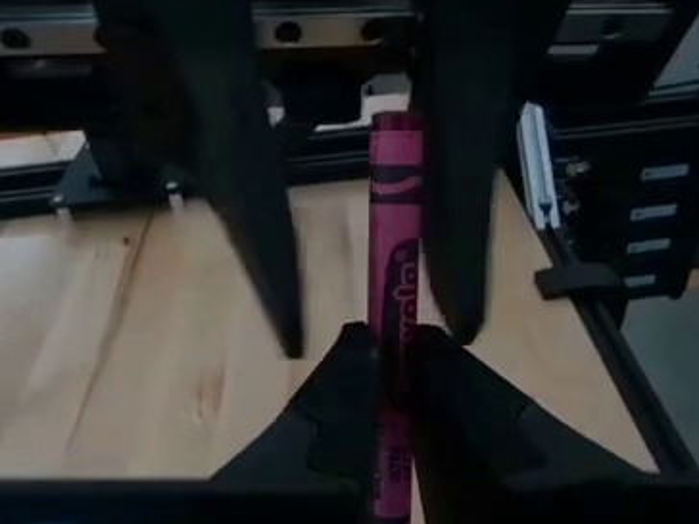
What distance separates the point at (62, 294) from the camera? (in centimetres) It's about 49.7 centimetres away.
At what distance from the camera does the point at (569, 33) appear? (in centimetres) That's 15.5 centimetres.
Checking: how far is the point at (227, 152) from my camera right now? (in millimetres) It's about 109 millimetres away.
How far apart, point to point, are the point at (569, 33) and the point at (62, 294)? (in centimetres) Best guess: 45.3 centimetres.
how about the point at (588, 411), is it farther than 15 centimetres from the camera Yes.
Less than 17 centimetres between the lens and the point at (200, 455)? No.
